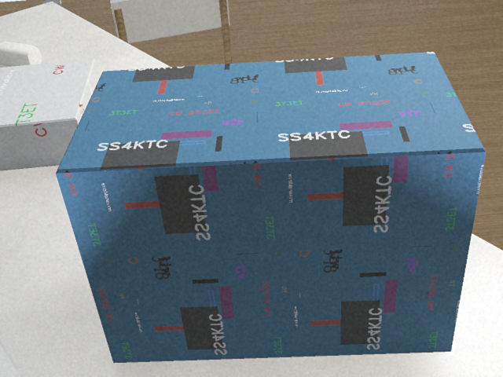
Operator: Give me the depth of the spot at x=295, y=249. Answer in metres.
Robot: 0.195 m
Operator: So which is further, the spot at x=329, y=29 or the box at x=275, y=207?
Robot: The spot at x=329, y=29
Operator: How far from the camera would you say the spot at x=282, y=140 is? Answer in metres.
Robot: 0.184 m
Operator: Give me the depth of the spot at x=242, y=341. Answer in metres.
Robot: 0.220 m
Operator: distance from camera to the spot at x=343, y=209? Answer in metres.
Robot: 0.185 m
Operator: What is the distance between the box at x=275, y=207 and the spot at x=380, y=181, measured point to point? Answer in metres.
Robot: 0.031 m
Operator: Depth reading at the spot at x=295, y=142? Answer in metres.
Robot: 0.182 m
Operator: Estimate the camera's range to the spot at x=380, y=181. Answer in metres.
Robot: 0.179 m
